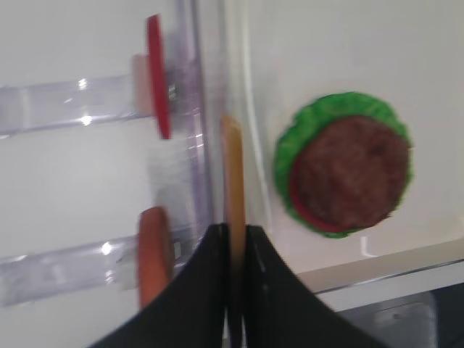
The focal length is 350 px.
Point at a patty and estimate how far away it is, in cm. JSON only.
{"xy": [350, 175], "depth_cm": 27.5}
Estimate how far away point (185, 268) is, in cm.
8.8
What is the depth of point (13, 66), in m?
0.276
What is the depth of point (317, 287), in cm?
31.4
